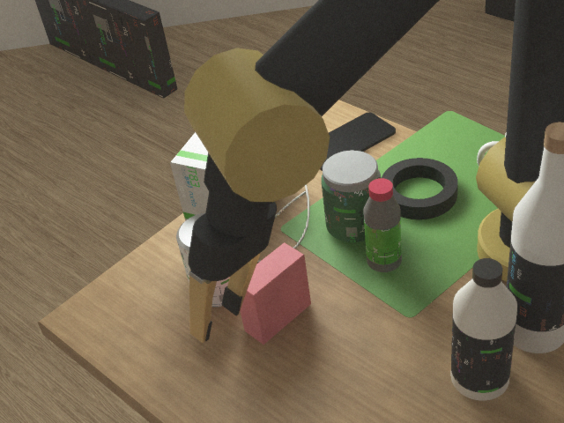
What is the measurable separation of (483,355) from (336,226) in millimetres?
320

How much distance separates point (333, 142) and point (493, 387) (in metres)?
0.524

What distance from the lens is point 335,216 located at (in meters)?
1.129

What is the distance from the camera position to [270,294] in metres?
1.005

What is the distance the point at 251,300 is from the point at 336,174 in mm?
221

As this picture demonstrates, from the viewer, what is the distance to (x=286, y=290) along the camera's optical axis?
102.7cm

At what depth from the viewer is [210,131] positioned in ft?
2.333

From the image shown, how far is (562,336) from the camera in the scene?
976 mm

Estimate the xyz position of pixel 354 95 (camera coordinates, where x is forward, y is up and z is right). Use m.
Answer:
(2.920, 0.410, 0.257)

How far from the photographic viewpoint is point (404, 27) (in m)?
0.725

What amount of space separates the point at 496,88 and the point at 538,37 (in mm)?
2071

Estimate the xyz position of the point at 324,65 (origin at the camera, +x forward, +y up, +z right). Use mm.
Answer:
(707, 125, 37)

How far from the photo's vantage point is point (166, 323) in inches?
42.79

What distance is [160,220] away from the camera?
8.334 feet

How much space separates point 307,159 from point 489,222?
464 mm

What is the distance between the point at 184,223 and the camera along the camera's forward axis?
3.492 feet

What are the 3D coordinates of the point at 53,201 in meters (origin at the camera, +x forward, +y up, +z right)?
(2.673, 0.033, -0.739)

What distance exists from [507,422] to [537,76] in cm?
38.2
